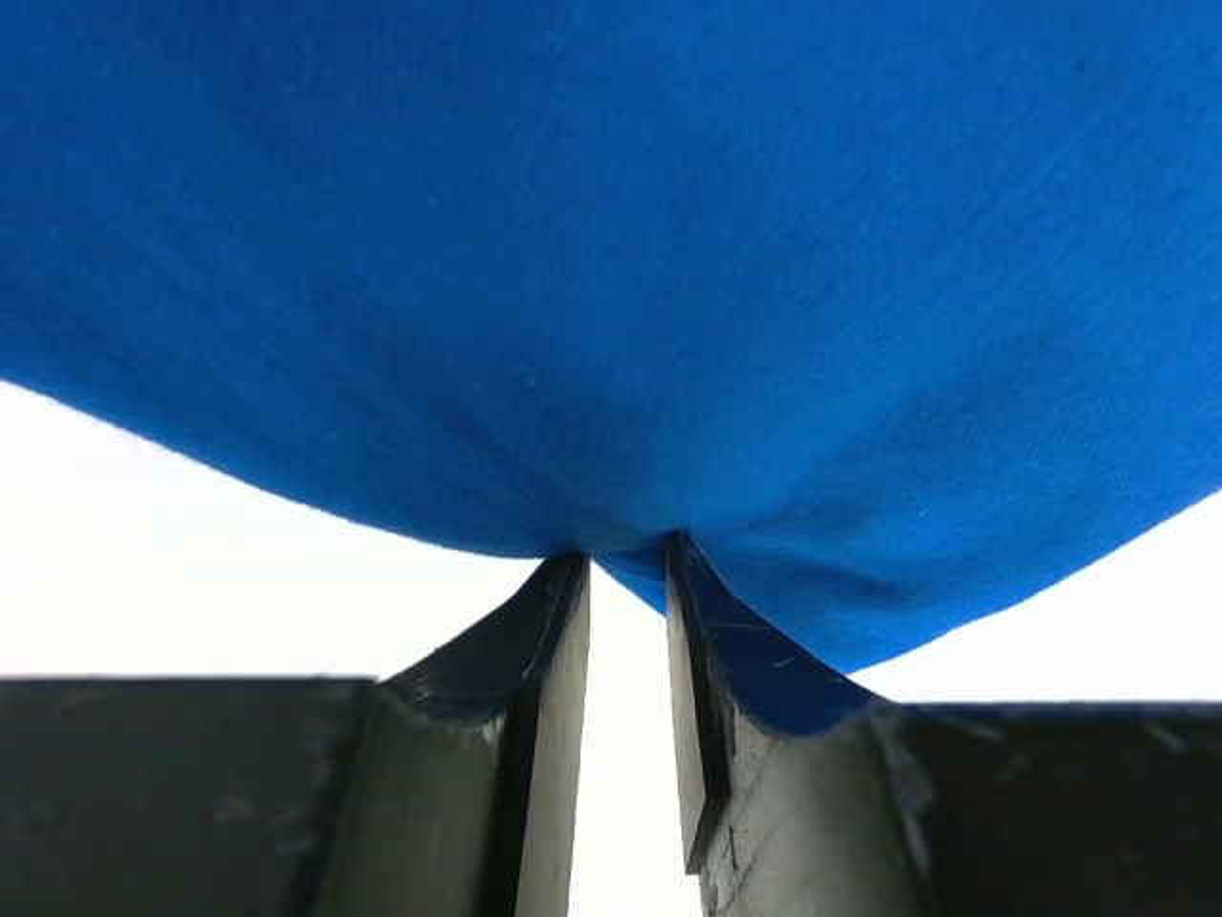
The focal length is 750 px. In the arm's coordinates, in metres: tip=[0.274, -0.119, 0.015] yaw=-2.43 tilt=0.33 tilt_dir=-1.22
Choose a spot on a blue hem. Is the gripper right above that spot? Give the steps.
Blue hem: at (631, 287)
Going straight down, the gripper lands at: (625, 555)
Gap right in the image ~ 0.001 m
Gap up in the image ~ 0.060 m
Image right, in the arm's axes = (cos(yaw), sin(yaw)) = (cos(-2.43), sin(-2.43)) = (-0.757, -0.653)
Image up, in the arm's axes = (-sin(yaw), cos(yaw)) = (0.653, -0.757)
Move = gap right * image right + gap up * image up = 0.001 * (-0.757, -0.653) + 0.060 * (0.653, -0.757) = (0.038, -0.046) m
Goal = tip + move = (0.274, -0.119) + (0.038, -0.046) = (0.312, -0.165) m
Distance to move = sqrt(0.038**2 + (-0.046)**2) = 0.060 m
Lined up (within 0.02 m)? 0.060 >= 0.02, so no
